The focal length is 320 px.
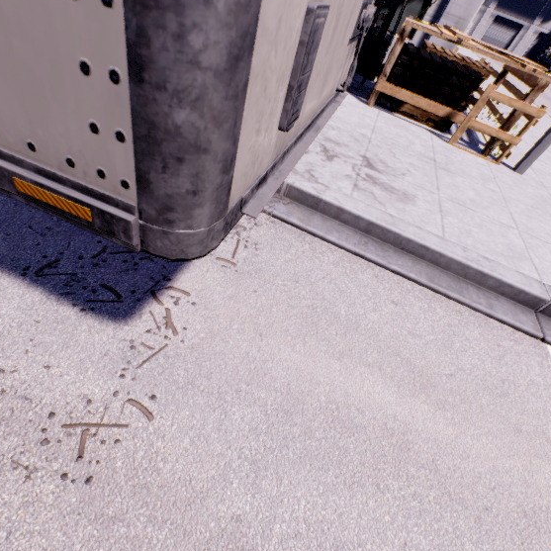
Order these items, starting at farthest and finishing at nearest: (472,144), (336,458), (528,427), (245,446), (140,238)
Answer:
(472,144)
(528,427)
(336,458)
(245,446)
(140,238)

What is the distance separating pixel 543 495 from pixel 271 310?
235cm

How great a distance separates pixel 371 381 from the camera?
2587 millimetres

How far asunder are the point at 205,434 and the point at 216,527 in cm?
46

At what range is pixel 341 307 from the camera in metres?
3.05

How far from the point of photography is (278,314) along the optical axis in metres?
2.75

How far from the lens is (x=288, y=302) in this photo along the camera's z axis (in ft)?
9.46

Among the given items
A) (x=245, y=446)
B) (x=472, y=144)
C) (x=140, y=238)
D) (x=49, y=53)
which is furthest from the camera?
(x=472, y=144)

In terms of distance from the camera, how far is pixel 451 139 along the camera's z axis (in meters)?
6.97

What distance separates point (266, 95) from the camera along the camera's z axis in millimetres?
861

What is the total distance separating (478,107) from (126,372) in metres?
7.80

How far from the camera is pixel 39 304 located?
7.06 feet

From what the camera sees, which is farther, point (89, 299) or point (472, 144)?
point (472, 144)

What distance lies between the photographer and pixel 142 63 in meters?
0.57

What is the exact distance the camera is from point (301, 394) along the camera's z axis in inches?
91.4

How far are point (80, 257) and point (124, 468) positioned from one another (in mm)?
1639

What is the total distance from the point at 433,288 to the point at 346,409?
1.96m

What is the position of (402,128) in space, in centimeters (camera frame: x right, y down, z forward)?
(268, -315, 685)

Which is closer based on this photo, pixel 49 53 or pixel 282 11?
pixel 49 53

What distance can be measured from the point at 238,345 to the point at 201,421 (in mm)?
613

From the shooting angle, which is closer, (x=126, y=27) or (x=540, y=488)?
(x=126, y=27)

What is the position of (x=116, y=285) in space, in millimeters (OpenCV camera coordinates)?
(-1265, 78, 2444)

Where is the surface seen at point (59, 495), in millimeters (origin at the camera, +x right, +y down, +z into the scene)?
(-1082, 1098, 1549)
